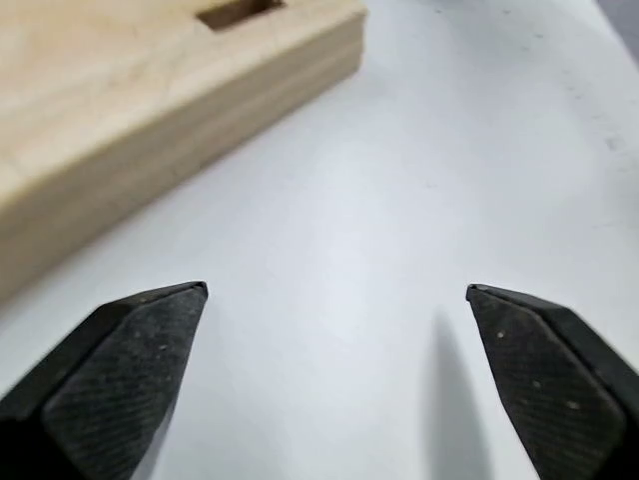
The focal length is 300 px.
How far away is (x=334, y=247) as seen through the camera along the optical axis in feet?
0.386

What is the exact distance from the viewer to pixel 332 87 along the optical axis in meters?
0.156

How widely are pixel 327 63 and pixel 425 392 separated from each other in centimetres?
14.6

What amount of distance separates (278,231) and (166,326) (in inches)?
2.12

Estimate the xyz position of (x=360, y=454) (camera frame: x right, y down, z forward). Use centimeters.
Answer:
(0.9, 5.4, 8.6)

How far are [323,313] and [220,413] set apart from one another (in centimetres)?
4.3

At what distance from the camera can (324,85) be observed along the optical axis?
15.1cm

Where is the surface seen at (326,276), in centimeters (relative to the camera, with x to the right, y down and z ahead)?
(-0.1, 0.5, 11.2)

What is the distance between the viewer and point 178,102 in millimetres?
100

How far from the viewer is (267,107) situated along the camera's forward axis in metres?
0.131

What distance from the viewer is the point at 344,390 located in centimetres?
9.5

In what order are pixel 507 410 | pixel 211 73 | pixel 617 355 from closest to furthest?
pixel 617 355 < pixel 507 410 < pixel 211 73

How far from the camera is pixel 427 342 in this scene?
0.104 m

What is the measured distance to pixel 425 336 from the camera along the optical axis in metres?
0.104

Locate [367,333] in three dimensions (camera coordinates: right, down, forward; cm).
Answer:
(1.3, 2.4, 10.2)

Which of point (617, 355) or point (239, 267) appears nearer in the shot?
point (617, 355)

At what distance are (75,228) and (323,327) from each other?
87mm

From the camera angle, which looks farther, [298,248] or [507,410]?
[298,248]

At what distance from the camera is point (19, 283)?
9.2cm

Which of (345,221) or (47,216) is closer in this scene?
(47,216)

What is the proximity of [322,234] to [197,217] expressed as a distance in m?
0.048

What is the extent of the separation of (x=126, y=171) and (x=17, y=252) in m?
0.038

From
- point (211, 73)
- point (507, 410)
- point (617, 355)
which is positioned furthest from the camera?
point (211, 73)
